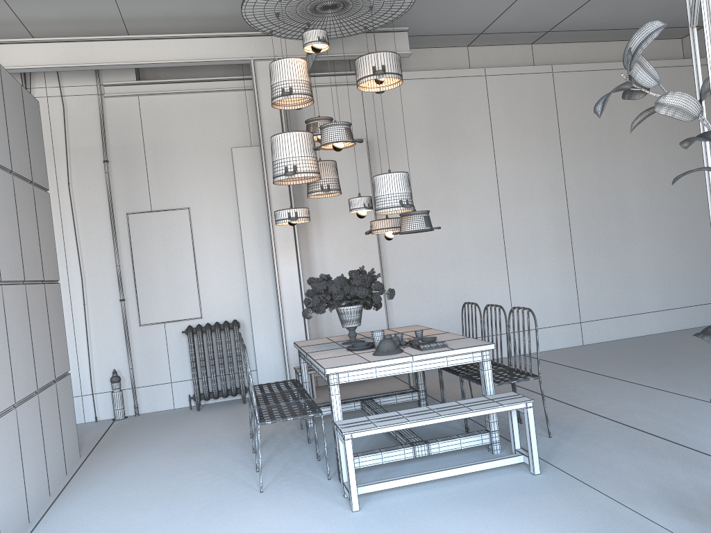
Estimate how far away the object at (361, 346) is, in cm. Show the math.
Edge pixels: (346, 346), (374, 345)
Real size ~ 21.8 cm
Apparent size = sqrt((374 - 346)**2 + (346 - 345)**2) = 28 px
Focal length ~ 620 px
Depth = focal length * real size / apparent size = 620 * 21.8 / 28 = 482.7 cm
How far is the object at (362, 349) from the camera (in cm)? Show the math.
Edge pixels: (346, 349), (374, 347)
Real size ~ 22.2 cm
Apparent size = sqrt((374 - 346)**2 + (349 - 347)**2) = 28 px
Depth = focal length * real size / apparent size = 620 * 22.2 / 28 = 491.6 cm
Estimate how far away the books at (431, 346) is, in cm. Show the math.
Edge pixels: (410, 346), (446, 342)
Real size ~ 26.6 cm
Apparent size = sqrt((446 - 410)**2 + (346 - 342)**2) = 36 px
Depth = focal length * real size / apparent size = 620 * 26.6 / 36 = 458.1 cm
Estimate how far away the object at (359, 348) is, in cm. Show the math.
Edge pixels: (345, 348), (373, 344)
Real size ~ 22.3 cm
Apparent size = sqrt((373 - 345)**2 + (348 - 344)**2) = 28 px
Depth = focal length * real size / apparent size = 620 * 22.3 / 28 = 493.8 cm
